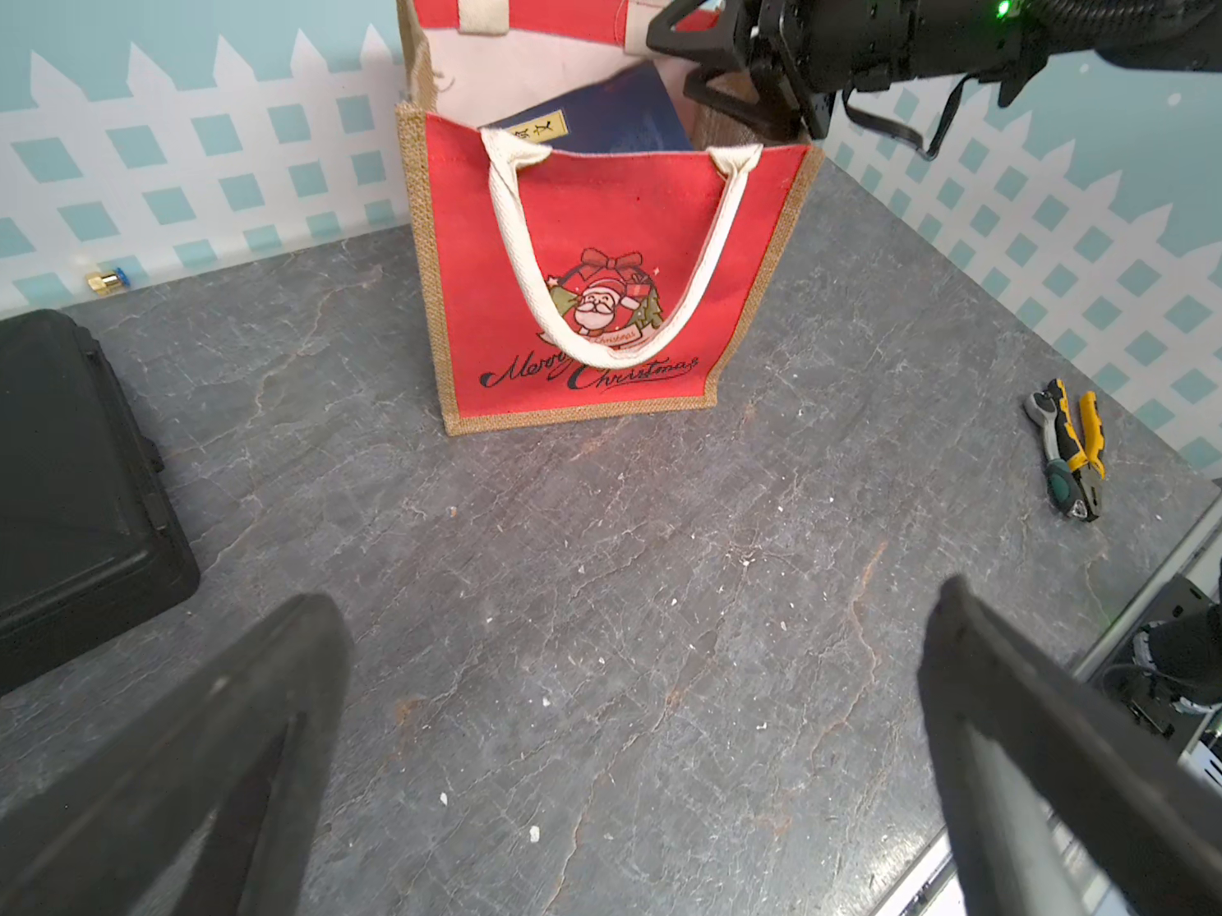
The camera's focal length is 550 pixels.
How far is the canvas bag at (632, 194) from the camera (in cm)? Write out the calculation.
Physical size ~ 24.6 cm
Edges: (412, 219), (814, 175)
Size in pixels = sqrt((814 - 412)**2 + (219 - 175)**2) = 404 px
Depth = focal length * physical size / size in pixels = 550 * 24.6 / 404 = 33.5 cm
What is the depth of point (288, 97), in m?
0.486
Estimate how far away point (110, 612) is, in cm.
33.1
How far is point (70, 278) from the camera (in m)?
0.477
